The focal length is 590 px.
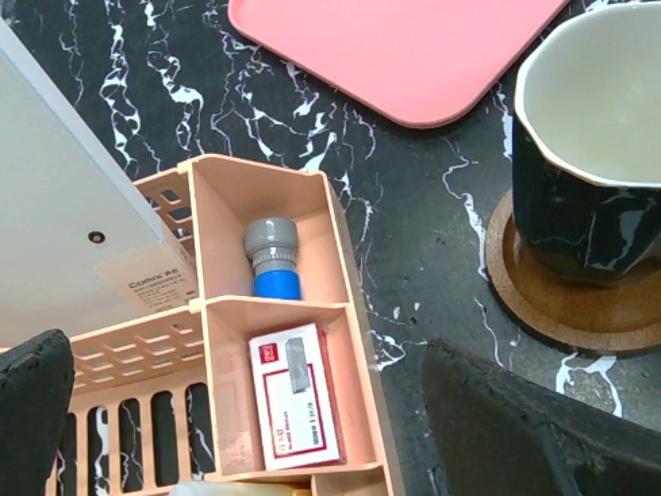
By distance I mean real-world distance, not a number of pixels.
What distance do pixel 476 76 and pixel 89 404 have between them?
31.9cm

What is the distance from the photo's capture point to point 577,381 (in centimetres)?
29.8

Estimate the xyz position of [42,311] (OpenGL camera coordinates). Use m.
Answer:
(-0.155, -0.034, -0.296)

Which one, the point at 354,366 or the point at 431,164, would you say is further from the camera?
the point at 431,164

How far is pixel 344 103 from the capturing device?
40.5cm

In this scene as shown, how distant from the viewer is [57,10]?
1.775 ft

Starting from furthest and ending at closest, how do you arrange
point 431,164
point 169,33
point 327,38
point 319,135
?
point 169,33, point 327,38, point 319,135, point 431,164

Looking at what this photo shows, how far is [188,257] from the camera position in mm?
302

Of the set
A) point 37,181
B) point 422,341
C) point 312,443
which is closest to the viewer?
point 37,181

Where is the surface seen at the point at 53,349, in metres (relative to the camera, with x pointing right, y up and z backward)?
(-0.064, -0.023, -0.127)

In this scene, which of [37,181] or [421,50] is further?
[421,50]

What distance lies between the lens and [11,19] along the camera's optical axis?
0.56 m

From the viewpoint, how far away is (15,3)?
1.861 ft

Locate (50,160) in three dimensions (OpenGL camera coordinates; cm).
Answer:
(-11.6, 3.7, -23.1)

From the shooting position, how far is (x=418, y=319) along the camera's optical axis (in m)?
0.33

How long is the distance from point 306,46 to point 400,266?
0.19m

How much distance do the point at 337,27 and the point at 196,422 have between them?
289 millimetres

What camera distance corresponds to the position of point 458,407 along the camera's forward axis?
0.13 meters

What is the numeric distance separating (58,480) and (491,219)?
302mm

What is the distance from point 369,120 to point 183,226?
14.1 centimetres

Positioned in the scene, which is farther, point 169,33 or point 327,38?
point 169,33

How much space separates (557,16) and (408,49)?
0.297 ft

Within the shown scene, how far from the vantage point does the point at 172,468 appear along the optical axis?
33.1cm
